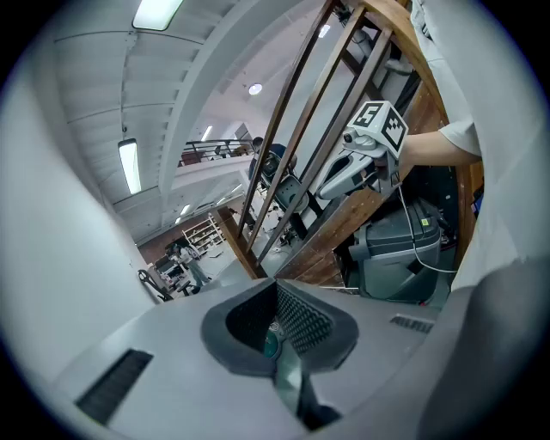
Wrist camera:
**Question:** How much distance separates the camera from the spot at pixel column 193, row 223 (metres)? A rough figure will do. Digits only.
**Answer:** 6.2

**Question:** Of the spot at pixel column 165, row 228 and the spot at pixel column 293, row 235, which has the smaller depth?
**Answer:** spot at pixel column 293, row 235

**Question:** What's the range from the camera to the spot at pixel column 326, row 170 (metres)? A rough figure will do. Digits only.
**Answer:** 0.2

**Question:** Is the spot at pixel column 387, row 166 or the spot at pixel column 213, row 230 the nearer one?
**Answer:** spot at pixel column 387, row 166

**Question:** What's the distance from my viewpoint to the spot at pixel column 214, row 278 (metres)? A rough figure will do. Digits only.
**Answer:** 3.0

